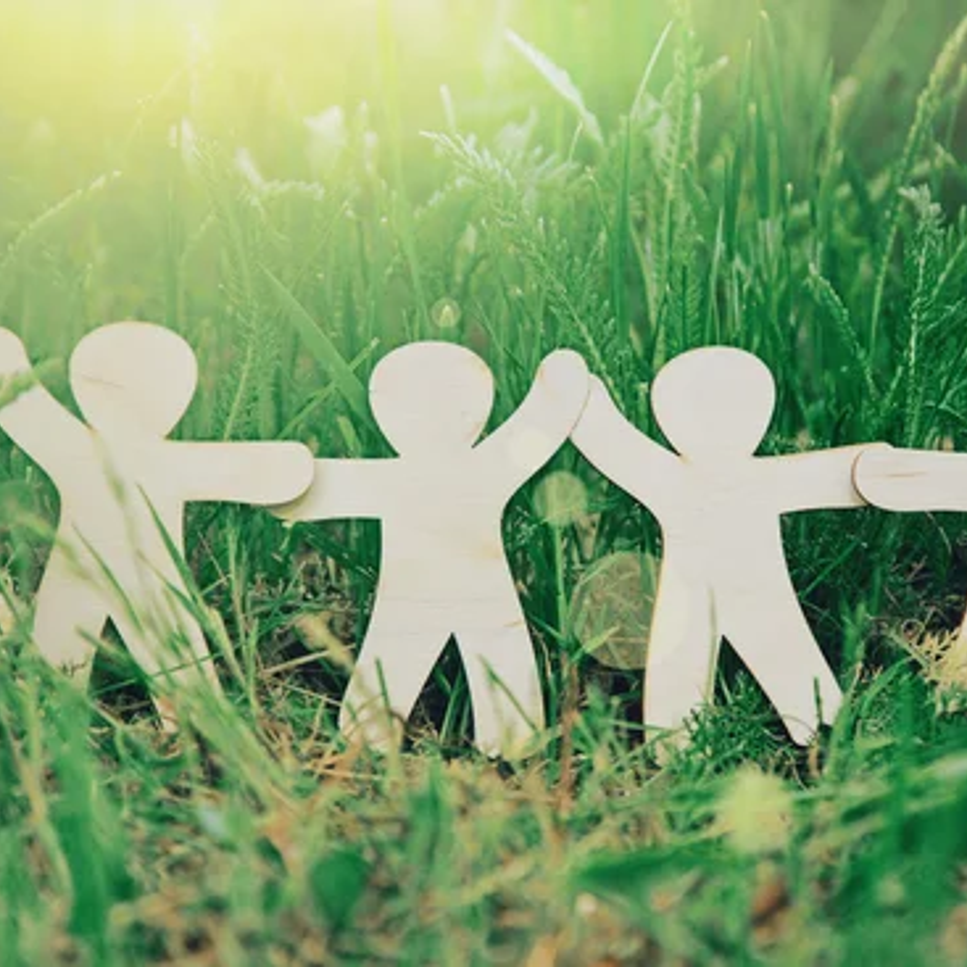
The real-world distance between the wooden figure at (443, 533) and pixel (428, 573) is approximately 1 centimetre.
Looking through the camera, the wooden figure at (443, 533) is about 58 centimetres away.
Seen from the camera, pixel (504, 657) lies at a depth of 58 centimetres.
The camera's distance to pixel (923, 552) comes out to 64 centimetres.
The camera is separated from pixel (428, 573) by 58 centimetres.
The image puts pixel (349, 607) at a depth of 62 centimetres.
